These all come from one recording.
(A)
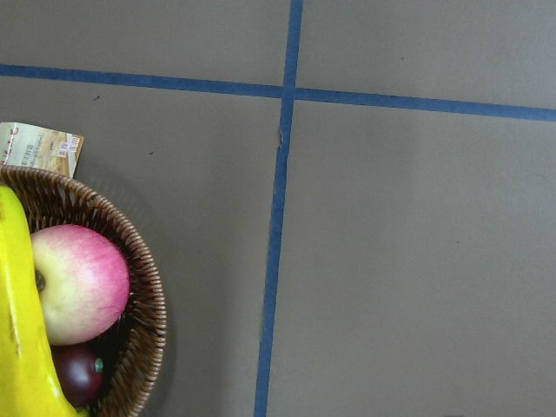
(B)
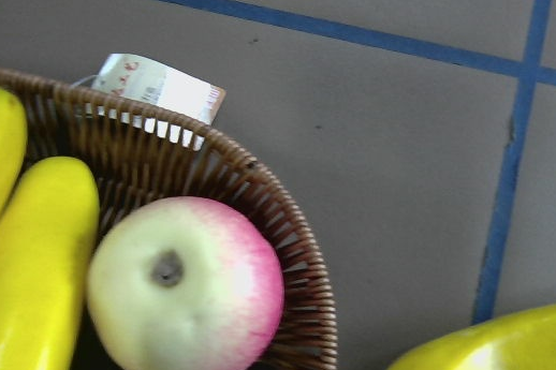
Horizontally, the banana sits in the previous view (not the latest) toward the left.
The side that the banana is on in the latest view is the right.
